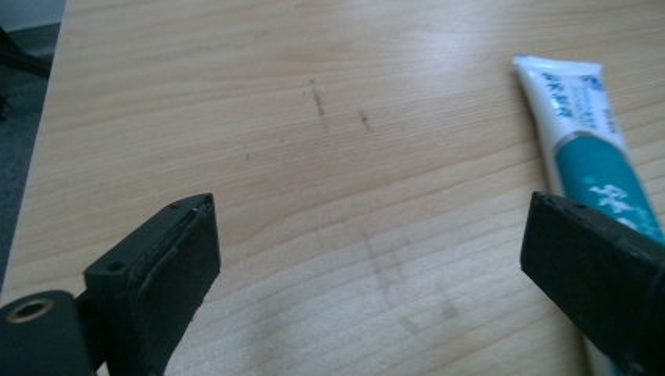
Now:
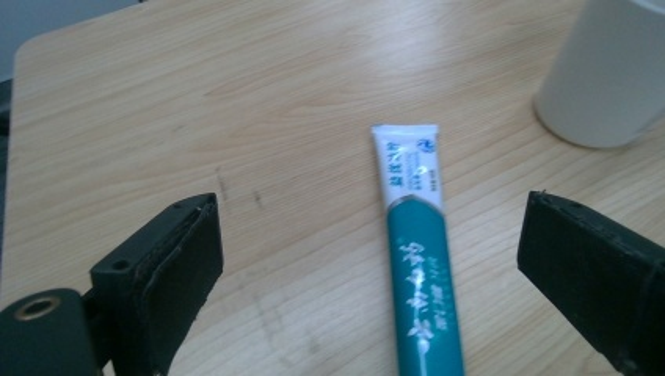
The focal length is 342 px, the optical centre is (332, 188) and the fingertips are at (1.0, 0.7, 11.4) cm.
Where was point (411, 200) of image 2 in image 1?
[588, 136]
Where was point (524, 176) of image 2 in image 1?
out of view
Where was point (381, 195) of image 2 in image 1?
[538, 131]
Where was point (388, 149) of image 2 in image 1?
[544, 79]
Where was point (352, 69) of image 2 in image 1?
[475, 2]
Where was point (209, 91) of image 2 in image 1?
[301, 3]
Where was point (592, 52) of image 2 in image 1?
out of view
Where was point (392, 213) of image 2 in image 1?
[565, 151]
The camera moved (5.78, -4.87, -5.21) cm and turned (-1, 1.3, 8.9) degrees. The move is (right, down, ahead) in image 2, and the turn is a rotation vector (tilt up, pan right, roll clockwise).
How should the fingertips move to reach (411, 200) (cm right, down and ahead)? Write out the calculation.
Match in image 1: (588, 136)
Lens distortion: small
Corrected for the turn = (588, 136) rotated by (1, -1.3, -8.9) degrees = (566, 93)
Shift in x = 566 - 411 = 155 px
Pixels from centre = 566 - 332 = 234 px
Depth = (focal length · move right - pixels from centre · move ahead) / shift = (342 · 5.78 - 234 · (-5.21)) / 155 = (1976.76 - (-1219.14)) / 155 = 3195.9 / 155 = 20.6 cm
Right of the camera = (x - centre x) · depth / focal length = (411 - 332) · 20.6 / 342 = 4.8 cm
Down from the camera = (y - centre y) · depth / focal length = (200 - 188) · 20.6 / 342 = 0.7 cm
From the fingertips = (right, down, depth) - fingertips = (4.8, 0.7, 20.6) - (1.0, 0.7, 11.4) = (3.8, 0.0, 9.2) cm
Between the fingers? no
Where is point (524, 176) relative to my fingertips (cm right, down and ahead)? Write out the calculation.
Match in image 1: out of view, so can't triangulate
Depth ≈ 22.4 cm
Right of the camera = (x - centre x) · depth / focal length = (524 - 332) · 22.4 / 342 = 12.6 cm
Down from the camera = (y - centre y) · depth / focal length = (176 - 188) · 22.4 / 342 = -0.8 cm
From the fingertips = (right, down, depth) - fingertips = (12.6, -0.8, 22.4) - (1.0, 0.7, 11.4) = (11.6, -1.5, 11.0) cm
Between the fingers? no
